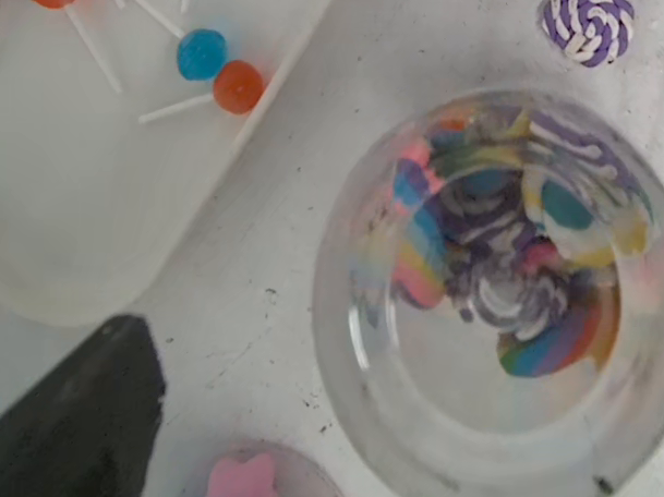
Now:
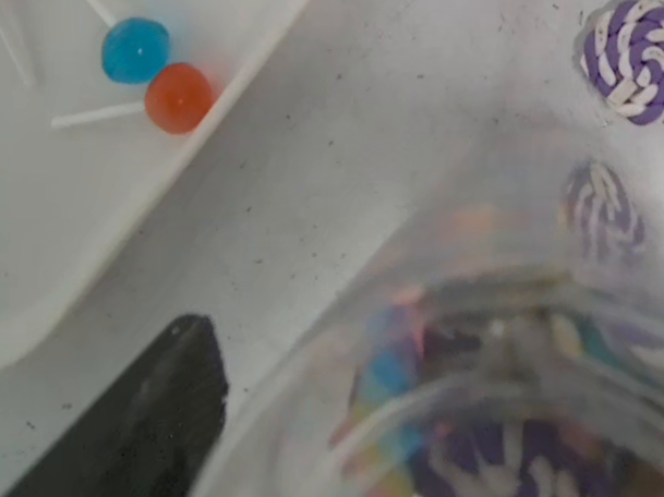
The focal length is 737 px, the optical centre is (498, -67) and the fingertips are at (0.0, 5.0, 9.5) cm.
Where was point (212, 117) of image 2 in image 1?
[265, 98]
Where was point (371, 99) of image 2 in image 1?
[385, 73]
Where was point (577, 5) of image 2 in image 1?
out of view
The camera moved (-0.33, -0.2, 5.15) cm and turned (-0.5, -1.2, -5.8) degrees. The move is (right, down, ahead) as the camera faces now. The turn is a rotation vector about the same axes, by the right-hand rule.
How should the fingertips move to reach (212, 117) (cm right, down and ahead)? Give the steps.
In image 1: (265, 98)
Lens distortion: small
Without the rotation = (265, 98) rotated by (0.5, 1.2, 5.8) degrees = (267, 67)
Disparity in x = 267 - 212 = 55 px
Pixels from centre = 267 - 498 = -231 px
Depth = (focal length * move right - pixels from centre * move ahead) / disparity = (737 * (-0.33) - (-231) * 5.15) / 55 = (-243.21 - (-1189.65)) / 55 = 946.44 / 55 = 17.2 cm
Right of the camera ≈ -6.7 cm
Down from the camera ≈ 4.0 cm
Offset = (right, down, depth) - fingertips = (-6.7, 4.0, 17.2) - (0.0, 5.0, 9.5) = (-6.7, -1.0, 7.7) cm
Between the fingers? no
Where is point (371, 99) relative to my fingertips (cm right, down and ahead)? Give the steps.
In image 1: (385, 73)
Lens distortion: small
Without the rotation = (385, 73) rotated by (0.5, 1.2, 5.8) degrees = (388, 55)
Disparity in y = 55 - 99 = -44 px
Pixels from centre = 55 - (-67) = 122 px
Depth = (focal length * move down - pixels from centre * move ahead) / disparity = (737 * (-0.2) - 122 * 5.15) / (-44) = (-147.4 - 628.3) / (-44) = -775.7 / (-44) = 17.6 cm
Right of the camera ≈ -3.1 cm
Down from the camera ≈ 3.7 cm
Offset = (right, down, depth) - fingertips = (-3.1, 3.7, 17.6) - (0.0, 5.0, 9.5) = (-3.1, -1.3, 8.1) cm
Between the fingers? no
